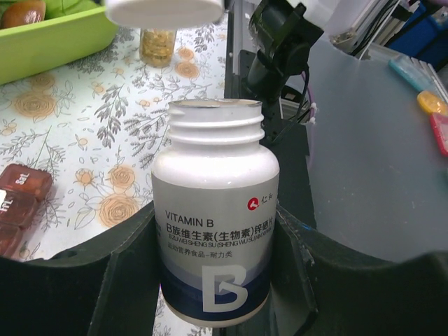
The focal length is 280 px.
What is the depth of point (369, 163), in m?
0.452
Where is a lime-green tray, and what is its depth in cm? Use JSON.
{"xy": [35, 48], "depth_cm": 30.3}
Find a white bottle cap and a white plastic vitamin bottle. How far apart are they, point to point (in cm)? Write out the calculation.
White bottle cap: at (156, 14), depth ≈ 8.8 cm
White plastic vitamin bottle: at (215, 178), depth ≈ 8.7 cm
Gap in the image plane ≈ 5.6 cm
Depth gap = 8.8 − 8.7 = 0.1 cm
Distance = √(gap in the image plane² + depth gap²) = √(5.6² + 0.1²) = 5.6 cm
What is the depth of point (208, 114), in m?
0.087
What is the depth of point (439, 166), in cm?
50.8
